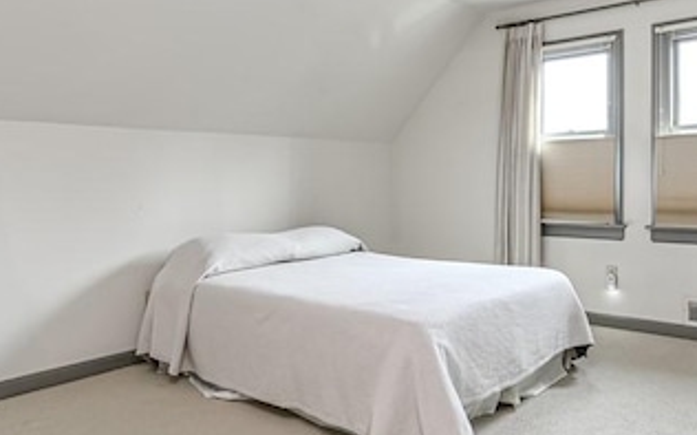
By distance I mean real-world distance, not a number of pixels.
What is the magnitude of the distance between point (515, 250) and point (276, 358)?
238 centimetres

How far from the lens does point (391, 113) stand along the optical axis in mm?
5200

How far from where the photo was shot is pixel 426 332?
92.3 inches

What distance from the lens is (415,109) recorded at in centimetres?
534

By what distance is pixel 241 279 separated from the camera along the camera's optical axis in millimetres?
3294

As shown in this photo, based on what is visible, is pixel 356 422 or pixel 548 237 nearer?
pixel 356 422

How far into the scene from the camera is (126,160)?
12.2ft

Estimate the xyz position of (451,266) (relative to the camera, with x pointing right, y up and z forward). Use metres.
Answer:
(0.60, -0.28, 3.61)

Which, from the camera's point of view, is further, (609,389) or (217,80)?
(217,80)

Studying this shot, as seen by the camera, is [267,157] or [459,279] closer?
[459,279]

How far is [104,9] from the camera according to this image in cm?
303

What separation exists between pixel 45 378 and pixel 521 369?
2393 millimetres

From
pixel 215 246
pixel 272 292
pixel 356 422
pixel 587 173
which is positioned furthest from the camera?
pixel 587 173

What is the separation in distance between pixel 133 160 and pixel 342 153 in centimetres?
185

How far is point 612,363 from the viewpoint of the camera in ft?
11.5

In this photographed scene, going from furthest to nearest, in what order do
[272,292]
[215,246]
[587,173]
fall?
[587,173], [215,246], [272,292]

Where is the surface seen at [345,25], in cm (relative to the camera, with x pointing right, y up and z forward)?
(-1, 122, 404)

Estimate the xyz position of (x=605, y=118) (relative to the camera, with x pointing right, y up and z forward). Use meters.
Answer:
(1.78, 0.68, 4.31)

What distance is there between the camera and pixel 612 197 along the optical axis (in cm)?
423

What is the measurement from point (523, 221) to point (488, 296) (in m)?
1.92

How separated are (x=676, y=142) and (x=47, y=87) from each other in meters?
3.66

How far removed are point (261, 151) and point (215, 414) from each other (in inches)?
82.1

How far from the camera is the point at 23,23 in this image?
9.35 ft
